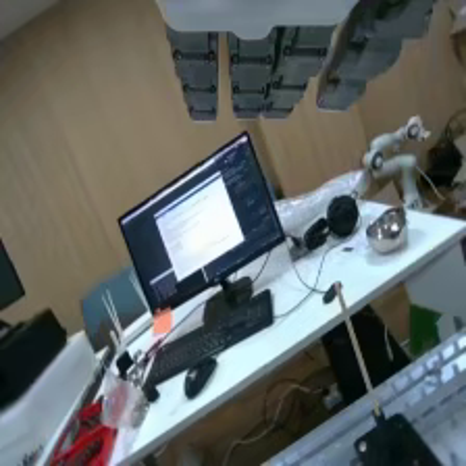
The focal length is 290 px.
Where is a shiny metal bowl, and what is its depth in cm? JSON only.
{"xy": [387, 234], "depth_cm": 78.3}
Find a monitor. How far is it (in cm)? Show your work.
Pixel: (219, 215)
Edge pixels: (139, 276), (267, 187)
Size in the image = sqrt((267 - 139)^2 + (276 - 187)^2) = 156 px
Actual size ≈ 54.3 cm
Distance = focal length * actual size / size in the image = 290 * 54.3 / 156 = 100.9 cm
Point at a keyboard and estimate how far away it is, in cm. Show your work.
Pixel: (250, 317)
Edge pixels: (149, 372), (272, 305)
Size in the image = sqrt((272 - 149)^2 + (372 - 305)^2) = 140 px
Actual size ≈ 44.6 cm
Distance = focal length * actual size / size in the image = 290 * 44.6 / 140 = 92.4 cm
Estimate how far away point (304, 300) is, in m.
0.822
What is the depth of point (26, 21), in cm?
262.7
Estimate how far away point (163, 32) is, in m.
2.622
